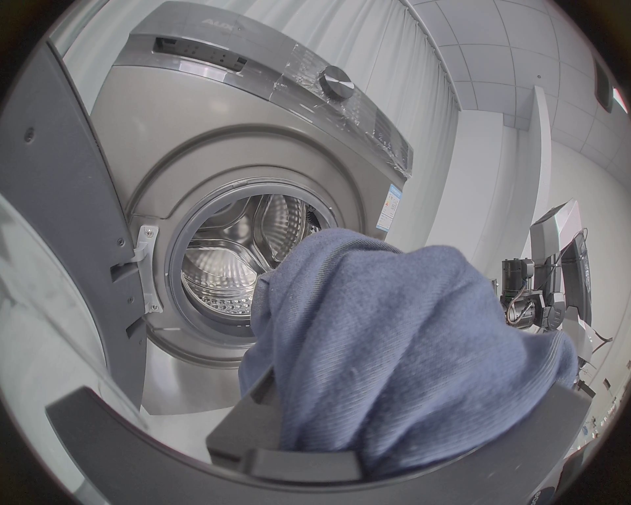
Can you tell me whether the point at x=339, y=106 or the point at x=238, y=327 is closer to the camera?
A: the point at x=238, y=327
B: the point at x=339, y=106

B

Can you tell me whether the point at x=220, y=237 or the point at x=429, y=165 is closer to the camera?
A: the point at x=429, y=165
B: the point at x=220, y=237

B

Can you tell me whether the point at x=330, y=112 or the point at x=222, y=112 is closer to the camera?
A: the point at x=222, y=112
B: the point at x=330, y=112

A

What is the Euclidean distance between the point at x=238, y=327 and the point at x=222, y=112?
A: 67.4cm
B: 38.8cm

B

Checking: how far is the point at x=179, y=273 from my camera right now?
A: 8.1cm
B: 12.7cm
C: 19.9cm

C

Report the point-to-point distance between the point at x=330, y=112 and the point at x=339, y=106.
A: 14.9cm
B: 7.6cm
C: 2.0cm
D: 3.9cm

C

